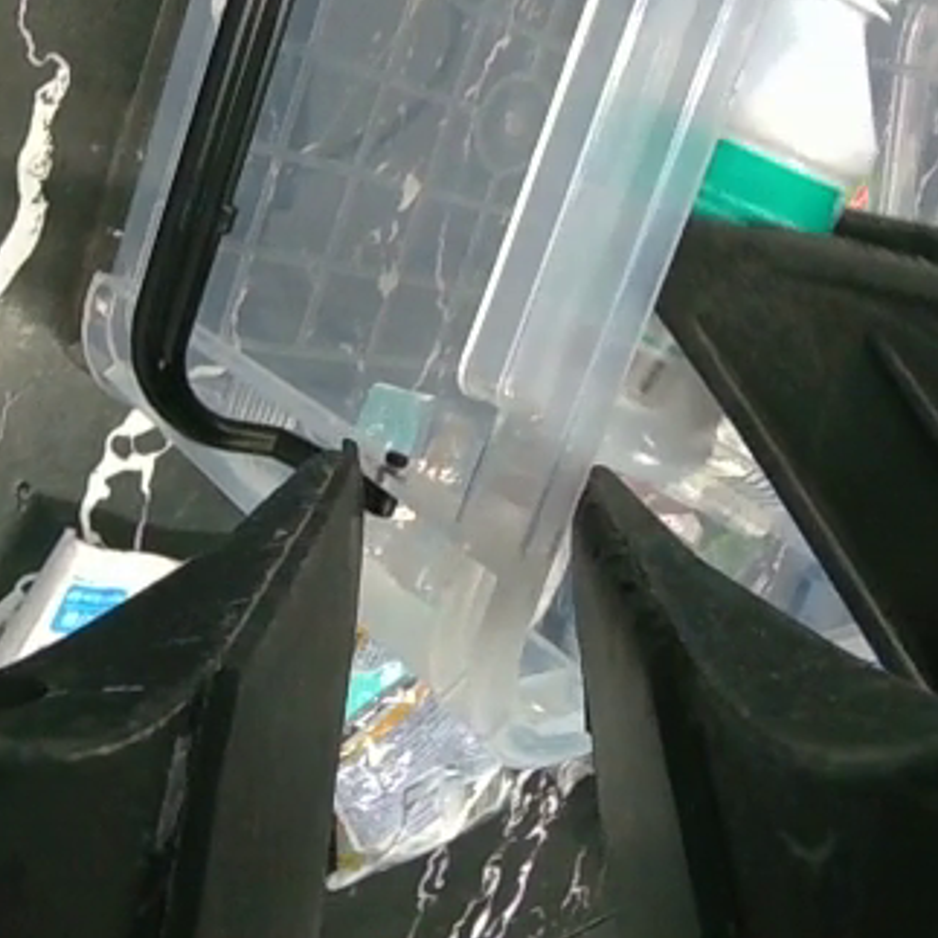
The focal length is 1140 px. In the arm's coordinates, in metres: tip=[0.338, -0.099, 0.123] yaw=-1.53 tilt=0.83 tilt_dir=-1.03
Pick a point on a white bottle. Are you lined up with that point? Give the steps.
White bottle: pixel (797, 149)
Where the gripper would land if lowered straight down: (84, 238)
Gap right in the picture ≈ 0.062 m
Gap up in the picture ≈ 0.031 m
Picture right, in the arm's axes = (cos(yaw), sin(yaw)) = (cos(-1.53), sin(-1.53)) = (0.041, -0.999)
Picture up, in the arm's axes = (-sin(yaw), cos(yaw)) = (0.999, 0.041)
Move = gap right × picture right + gap up × picture up = 0.062 × (0.041, -0.999) + 0.031 × (0.999, 0.041) = (0.034, -0.061) m
New position = tip + move = (0.338, -0.099) + (0.034, -0.061) = (0.372, -0.160) m
Length of the move = √(0.034² + (-0.061)²) = 0.070 m
Lined up (within 0.02 m)? 0.070 ≥ 0.02, so no
